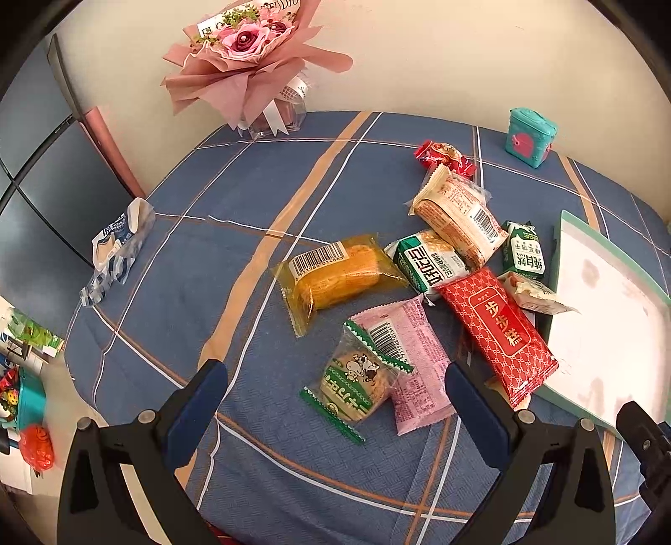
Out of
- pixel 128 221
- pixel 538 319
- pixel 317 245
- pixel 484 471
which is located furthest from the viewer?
pixel 128 221

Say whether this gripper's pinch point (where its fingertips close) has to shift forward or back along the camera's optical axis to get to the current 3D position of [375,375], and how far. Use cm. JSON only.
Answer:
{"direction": "forward", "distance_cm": 3.4}

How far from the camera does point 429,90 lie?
393mm

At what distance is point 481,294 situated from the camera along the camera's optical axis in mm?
185

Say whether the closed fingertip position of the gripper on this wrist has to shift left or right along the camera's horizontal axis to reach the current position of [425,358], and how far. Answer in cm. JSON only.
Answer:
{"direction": "right", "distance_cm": 6.5}

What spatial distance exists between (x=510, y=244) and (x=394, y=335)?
163 mm

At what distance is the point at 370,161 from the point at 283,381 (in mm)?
316

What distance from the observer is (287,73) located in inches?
11.02

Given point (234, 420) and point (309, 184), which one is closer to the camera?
point (234, 420)

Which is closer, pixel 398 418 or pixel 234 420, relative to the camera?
pixel 398 418

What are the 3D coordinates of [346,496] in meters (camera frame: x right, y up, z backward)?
(0.009, -0.164, -0.152)

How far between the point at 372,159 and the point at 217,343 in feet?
1.059

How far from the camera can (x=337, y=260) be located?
8.36 inches

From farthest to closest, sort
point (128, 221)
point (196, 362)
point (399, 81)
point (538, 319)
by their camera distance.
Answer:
point (399, 81), point (128, 221), point (196, 362), point (538, 319)

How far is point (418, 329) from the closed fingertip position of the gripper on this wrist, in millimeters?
82

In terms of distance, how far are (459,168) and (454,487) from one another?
34.5 cm

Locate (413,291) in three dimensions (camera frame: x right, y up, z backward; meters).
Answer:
(0.075, -0.004, -0.236)

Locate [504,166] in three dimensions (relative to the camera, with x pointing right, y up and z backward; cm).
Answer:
(26.7, 19.0, -30.7)

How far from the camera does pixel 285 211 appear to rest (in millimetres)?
319

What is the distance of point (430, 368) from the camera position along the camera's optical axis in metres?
0.167

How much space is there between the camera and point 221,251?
0.302 metres

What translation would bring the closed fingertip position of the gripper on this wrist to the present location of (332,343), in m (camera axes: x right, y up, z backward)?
(-0.001, -0.014, -0.092)

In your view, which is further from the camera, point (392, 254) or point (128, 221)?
point (128, 221)

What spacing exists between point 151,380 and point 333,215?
0.294 meters

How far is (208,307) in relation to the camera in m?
0.262

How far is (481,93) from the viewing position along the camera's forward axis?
0.346m

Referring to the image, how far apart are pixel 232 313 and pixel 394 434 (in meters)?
0.193
